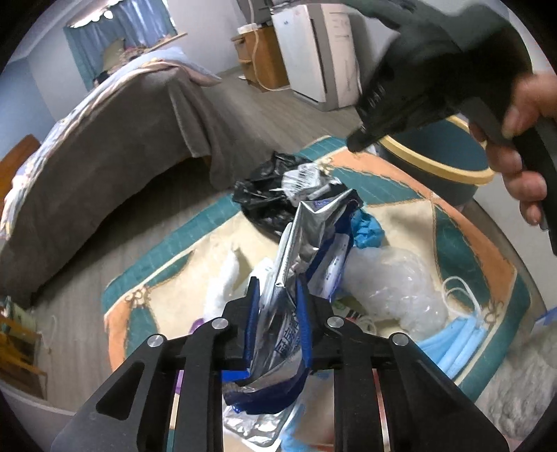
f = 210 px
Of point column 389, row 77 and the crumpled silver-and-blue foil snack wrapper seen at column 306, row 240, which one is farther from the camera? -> The crumpled silver-and-blue foil snack wrapper seen at column 306, row 240.
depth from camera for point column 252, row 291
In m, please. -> Roughly 0.099 m.
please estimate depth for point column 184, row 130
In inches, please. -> Roughly 20.8 in.
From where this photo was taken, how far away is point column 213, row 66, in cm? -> Roughly 223.5 cm.
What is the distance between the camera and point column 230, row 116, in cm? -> Roughly 114.5 cm.
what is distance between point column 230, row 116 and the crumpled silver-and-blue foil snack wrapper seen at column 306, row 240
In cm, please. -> Roughly 126.6 cm.
